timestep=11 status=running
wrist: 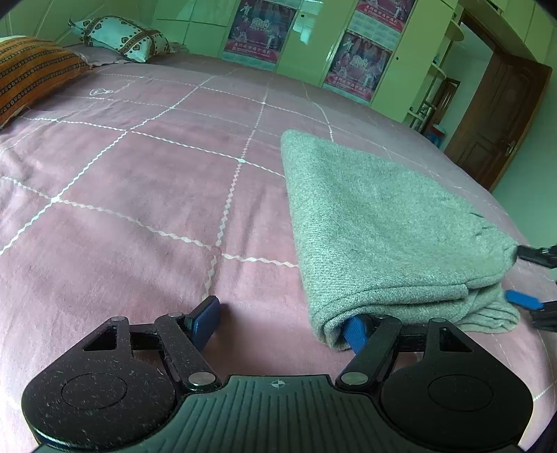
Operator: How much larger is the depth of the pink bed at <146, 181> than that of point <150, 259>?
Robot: About 5.7 cm further away.
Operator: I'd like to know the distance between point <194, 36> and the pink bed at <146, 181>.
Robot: That's roughly 185.5 cm.
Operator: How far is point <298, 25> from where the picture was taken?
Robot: 133.0 cm, roughly.
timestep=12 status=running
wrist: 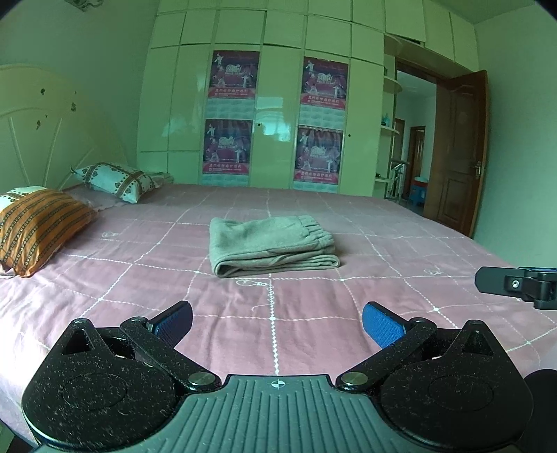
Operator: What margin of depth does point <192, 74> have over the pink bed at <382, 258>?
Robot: It's 108.6 cm deeper.
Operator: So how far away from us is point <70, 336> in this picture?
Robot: Somewhere near 6.8 cm.
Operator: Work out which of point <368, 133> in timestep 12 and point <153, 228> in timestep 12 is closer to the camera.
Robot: That's point <153, 228> in timestep 12.
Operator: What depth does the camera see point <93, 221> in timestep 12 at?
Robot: Around 72.3 cm.
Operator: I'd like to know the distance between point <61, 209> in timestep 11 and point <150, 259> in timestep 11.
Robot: That's roughly 9.3 cm.
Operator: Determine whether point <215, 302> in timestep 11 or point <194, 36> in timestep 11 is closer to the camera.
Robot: Point <215, 302> in timestep 11, I think.
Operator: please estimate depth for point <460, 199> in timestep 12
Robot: Maybe 235.6 cm.
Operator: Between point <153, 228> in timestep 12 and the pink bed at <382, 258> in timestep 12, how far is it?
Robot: roughly 66.1 cm
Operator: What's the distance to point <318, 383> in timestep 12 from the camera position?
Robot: 6.1 cm from the camera.
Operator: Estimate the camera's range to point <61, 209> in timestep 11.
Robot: I'd say 14.8 cm.
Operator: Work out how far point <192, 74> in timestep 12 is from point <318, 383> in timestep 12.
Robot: approx 230.5 cm
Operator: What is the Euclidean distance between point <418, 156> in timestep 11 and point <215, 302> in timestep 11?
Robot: Estimated: 78.5 cm.
